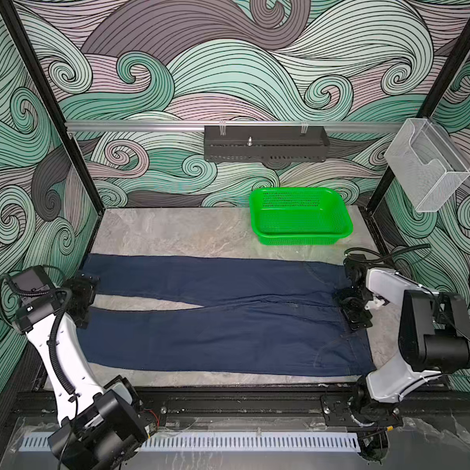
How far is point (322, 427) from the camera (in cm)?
72.2
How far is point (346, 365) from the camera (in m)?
0.823
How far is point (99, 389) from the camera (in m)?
0.408
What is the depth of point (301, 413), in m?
0.760
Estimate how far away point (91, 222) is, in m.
1.220
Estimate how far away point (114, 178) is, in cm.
117.2
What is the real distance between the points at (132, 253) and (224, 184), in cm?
46.9
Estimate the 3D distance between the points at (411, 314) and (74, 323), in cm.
59.6
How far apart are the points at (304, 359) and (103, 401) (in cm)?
60.2
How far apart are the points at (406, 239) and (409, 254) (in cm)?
5.5
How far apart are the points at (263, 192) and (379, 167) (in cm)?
47.1
